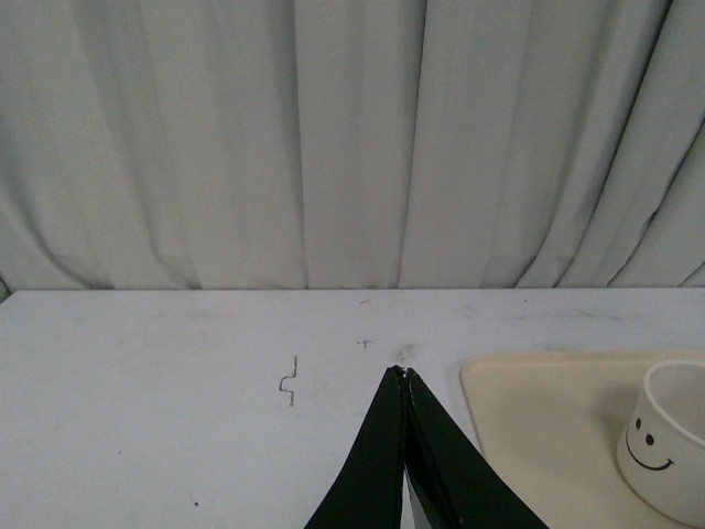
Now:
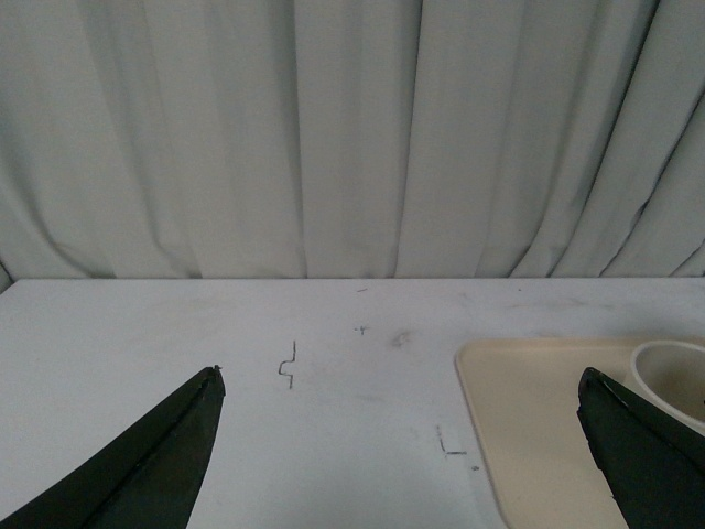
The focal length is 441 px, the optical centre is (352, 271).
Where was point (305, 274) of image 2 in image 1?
[307, 285]
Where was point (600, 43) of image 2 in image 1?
[609, 49]
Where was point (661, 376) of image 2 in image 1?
[676, 397]
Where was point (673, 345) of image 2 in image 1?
[688, 363]
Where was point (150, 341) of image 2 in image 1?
[148, 355]
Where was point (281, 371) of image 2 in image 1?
[282, 388]
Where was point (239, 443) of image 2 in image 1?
[238, 464]
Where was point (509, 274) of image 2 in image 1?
[515, 285]
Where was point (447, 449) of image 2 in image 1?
hidden
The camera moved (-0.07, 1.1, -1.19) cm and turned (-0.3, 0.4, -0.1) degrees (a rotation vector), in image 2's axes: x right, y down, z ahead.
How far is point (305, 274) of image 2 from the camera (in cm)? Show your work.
Match in image 1: (307, 285)
Lens distortion: small
Corrected for the turn = (307, 285) rotated by (0.3, -0.4, 0.1) degrees = (304, 283)
Shift in y = 283 − 274 = 9 px, too small to triangulate
Depth by eye ≈ 60.1 cm
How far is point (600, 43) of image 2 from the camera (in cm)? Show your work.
Match in image 1: (609, 49)
Lens distortion: small
Corrected for the turn = (609, 49) rotated by (0.3, -0.4, 0.1) degrees = (606, 47)
Shift in x = 606 − 600 = 6 px, too small to triangulate
Depth by eye ≈ 42.7 cm
